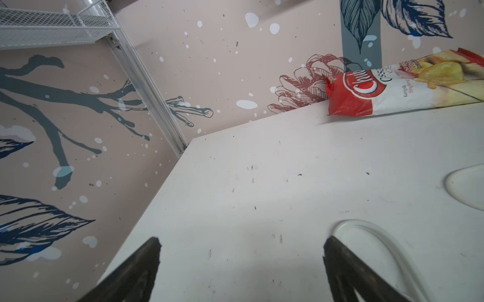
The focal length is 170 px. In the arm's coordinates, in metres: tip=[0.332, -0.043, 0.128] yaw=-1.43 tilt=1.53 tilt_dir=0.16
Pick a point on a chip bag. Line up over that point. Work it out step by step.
Chip bag: pixel (441, 80)
Where the gripper would land: below the image
Error right in the image ≈ 0.339 m
Error up in the image ≈ 0.243 m
Image right, in the arm's axes = (cos(yaw), sin(yaw)) = (cos(-1.43), sin(-1.43)) = (0.140, -0.990)
Image up, in the arm's axes = (-sin(yaw), cos(yaw)) = (0.990, 0.140)
Move = error right · image right + error up · image up = 0.339 · (0.140, -0.990) + 0.243 · (0.990, 0.140) = (0.288, -0.302) m
Goal = tip + move = (0.332, -0.043) + (0.288, -0.302) = (0.620, -0.345) m
Distance to move = √(0.288² + (-0.302)²) = 0.417 m
Already lined up (within 0.02 m)? 0.417 ≥ 0.02, so no
